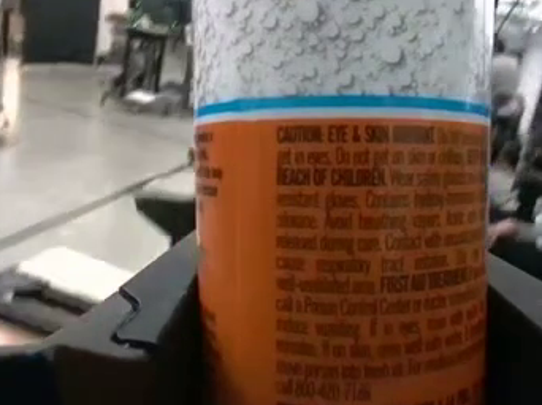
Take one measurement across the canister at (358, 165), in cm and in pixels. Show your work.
True size ≈ 4.1 cm
Opposite edges: (195, 162), (485, 168)
Size in the image = √((485 − 195)² + (168 − 162)²) = 290 px
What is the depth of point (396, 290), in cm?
6.4
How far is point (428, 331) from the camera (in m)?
0.065
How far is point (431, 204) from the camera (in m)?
0.066
